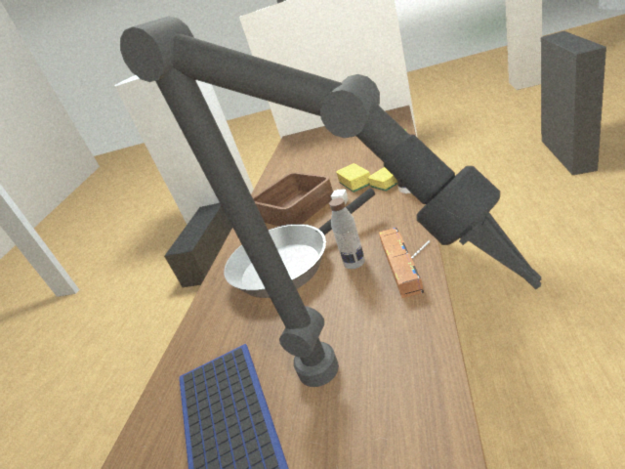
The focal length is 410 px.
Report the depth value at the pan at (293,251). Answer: About 99.3 centimeters.
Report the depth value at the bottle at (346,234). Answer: About 83.0 centimeters.
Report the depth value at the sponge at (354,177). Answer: About 116.2 centimeters.
